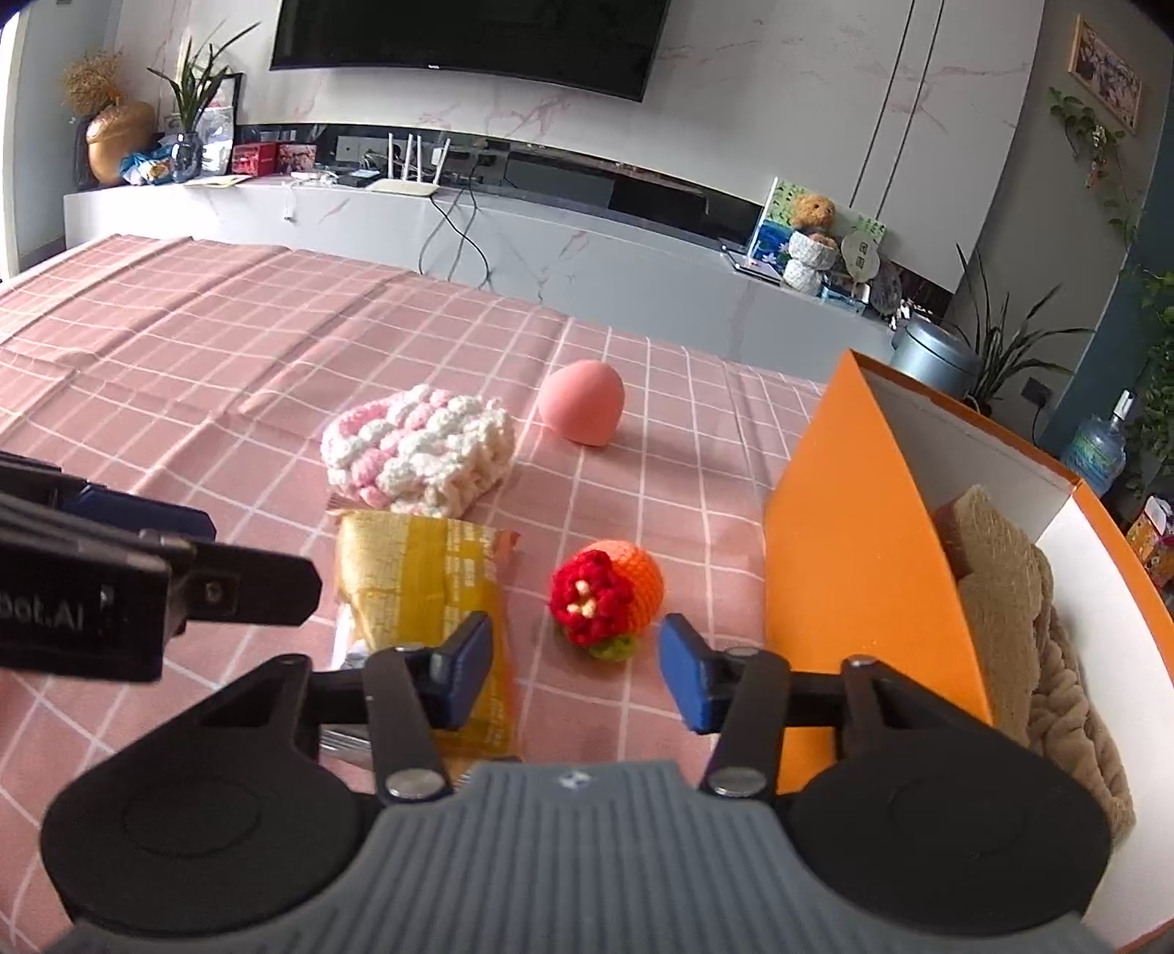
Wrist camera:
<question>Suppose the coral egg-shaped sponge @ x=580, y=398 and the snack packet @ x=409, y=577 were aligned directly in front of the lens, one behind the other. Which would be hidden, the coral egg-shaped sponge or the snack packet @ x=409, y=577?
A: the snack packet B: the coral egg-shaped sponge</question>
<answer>B</answer>
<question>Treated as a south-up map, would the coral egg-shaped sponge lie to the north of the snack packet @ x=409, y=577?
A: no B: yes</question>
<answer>A</answer>
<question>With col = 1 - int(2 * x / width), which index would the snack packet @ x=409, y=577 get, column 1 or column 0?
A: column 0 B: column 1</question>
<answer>B</answer>
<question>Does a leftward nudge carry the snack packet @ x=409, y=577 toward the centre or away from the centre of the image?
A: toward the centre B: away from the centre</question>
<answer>B</answer>
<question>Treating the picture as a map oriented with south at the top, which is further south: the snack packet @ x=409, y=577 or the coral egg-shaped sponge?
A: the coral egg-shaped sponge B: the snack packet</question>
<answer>A</answer>
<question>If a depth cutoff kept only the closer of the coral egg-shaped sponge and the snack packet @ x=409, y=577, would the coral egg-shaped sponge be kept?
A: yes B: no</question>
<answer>B</answer>
